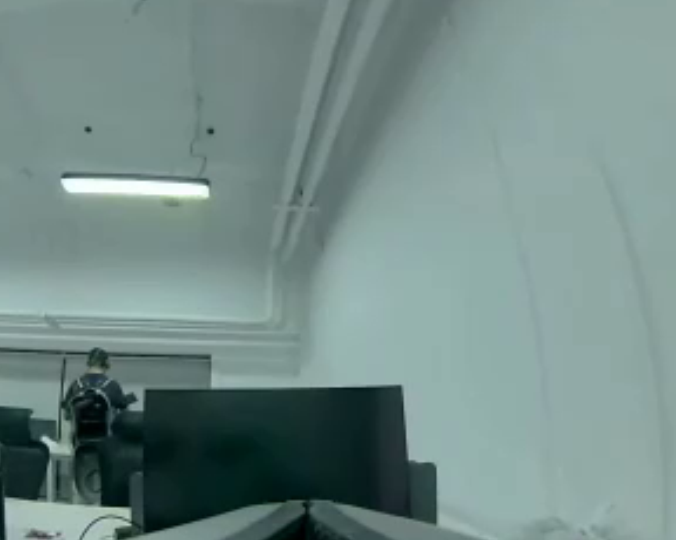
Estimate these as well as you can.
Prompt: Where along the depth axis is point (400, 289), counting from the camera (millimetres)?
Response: 1804 mm.

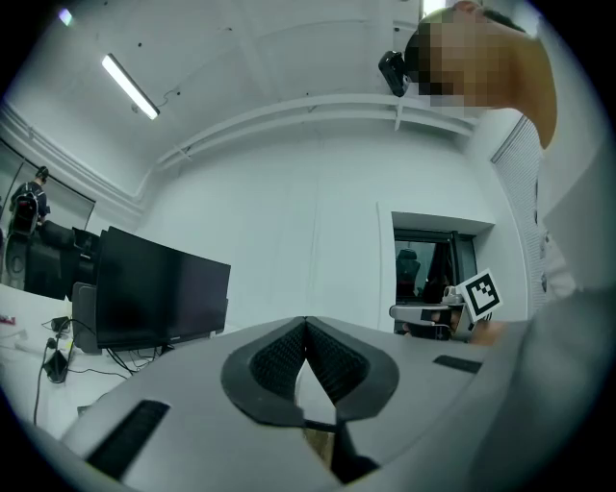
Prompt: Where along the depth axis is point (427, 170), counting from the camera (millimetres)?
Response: 1107 mm.

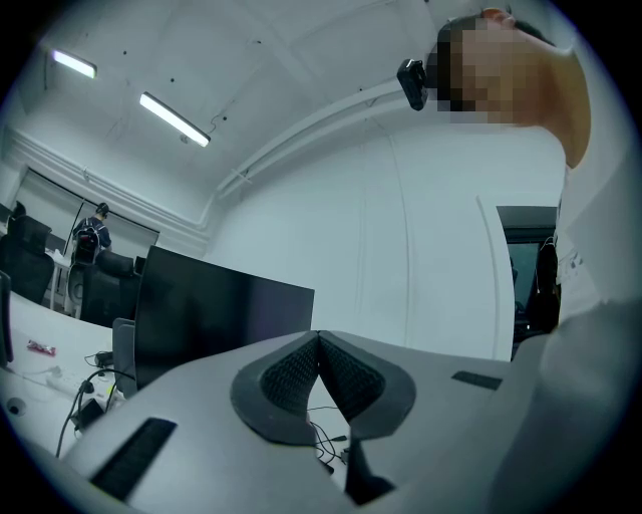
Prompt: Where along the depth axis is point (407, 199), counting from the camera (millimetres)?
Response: 958 mm.

